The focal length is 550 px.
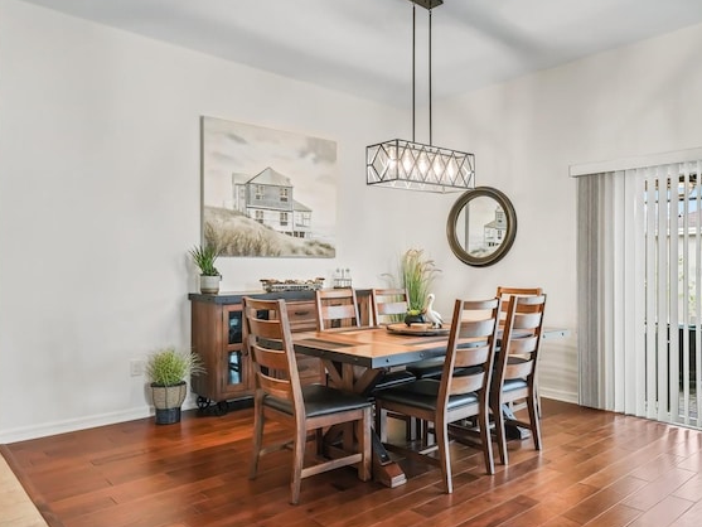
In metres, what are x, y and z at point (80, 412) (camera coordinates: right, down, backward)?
(-1.91, 1.05, -3.82)

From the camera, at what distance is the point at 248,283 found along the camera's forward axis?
476 cm

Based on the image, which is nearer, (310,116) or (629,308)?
(629,308)

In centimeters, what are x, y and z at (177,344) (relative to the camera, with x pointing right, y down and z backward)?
(-138, 65, -433)

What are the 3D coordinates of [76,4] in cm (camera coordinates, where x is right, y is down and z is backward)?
(-184, -173, -366)

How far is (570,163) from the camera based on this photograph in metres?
4.82

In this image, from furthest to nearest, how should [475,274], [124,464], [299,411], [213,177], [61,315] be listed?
[475,274]
[213,177]
[61,315]
[124,464]
[299,411]

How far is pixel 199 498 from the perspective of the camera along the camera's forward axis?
8.71 ft

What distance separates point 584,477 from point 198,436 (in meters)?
2.37

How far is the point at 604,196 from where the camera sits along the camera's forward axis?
4538mm

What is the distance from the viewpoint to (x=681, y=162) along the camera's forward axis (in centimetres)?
409

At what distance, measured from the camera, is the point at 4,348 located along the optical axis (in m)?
3.51

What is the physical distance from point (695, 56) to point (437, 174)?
7.01 feet

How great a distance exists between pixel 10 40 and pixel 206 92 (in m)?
1.41

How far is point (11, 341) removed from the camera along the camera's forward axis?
3544mm

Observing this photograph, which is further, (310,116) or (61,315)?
(310,116)

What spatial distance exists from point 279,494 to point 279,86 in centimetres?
361

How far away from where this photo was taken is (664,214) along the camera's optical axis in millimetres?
4176

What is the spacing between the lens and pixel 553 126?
495 cm

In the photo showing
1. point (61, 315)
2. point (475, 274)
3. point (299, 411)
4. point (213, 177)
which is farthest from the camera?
point (475, 274)

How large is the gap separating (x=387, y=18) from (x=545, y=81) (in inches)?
72.8

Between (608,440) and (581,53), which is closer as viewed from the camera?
(608,440)

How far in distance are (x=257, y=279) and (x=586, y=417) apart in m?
2.87
